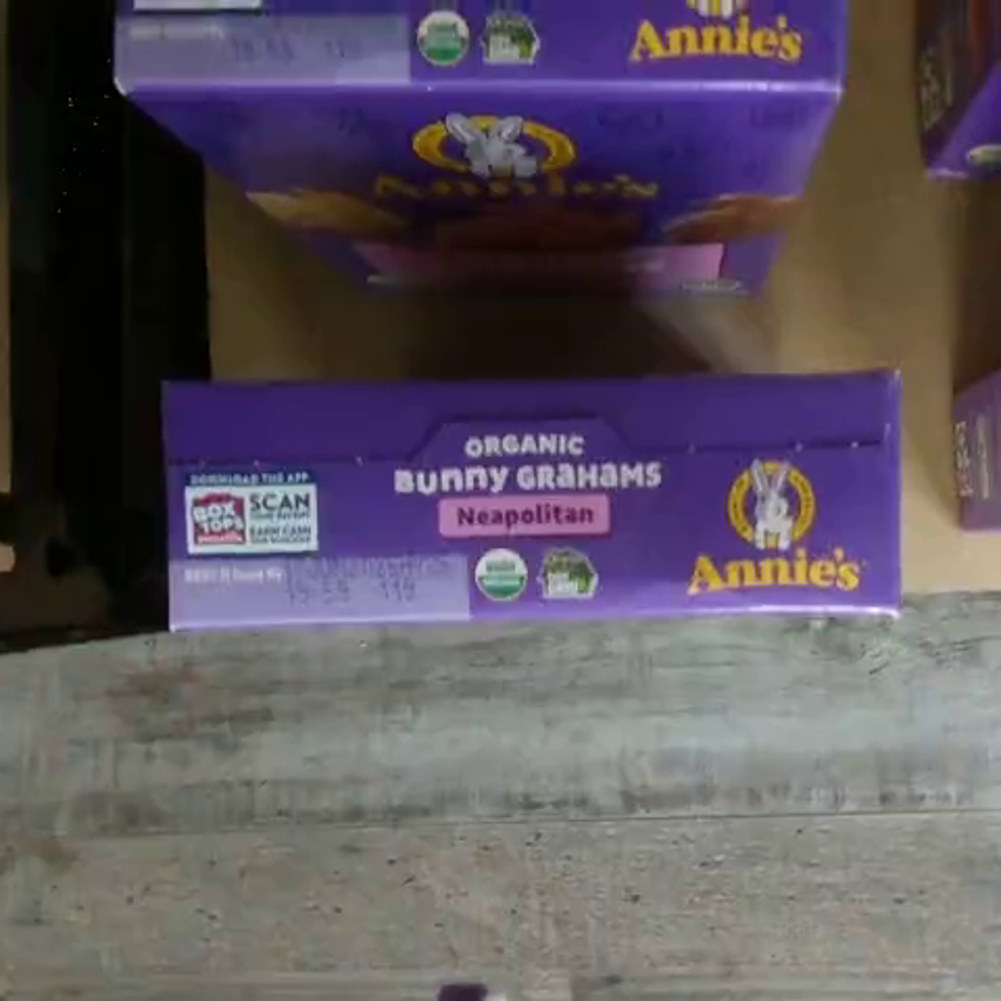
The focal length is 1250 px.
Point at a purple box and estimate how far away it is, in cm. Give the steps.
Pixel: (447, 140)
Opposite edges: (190, 145), (818, 145)
Apparent span = 818 - 190 = 628 px
Physical span: about 13.1 cm
Depth = focal length * physical span / apparent span = 1250 * 13.1 / 628 = 26.1 cm
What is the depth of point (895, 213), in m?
0.424
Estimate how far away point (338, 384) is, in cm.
23.4
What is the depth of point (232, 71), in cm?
23.1
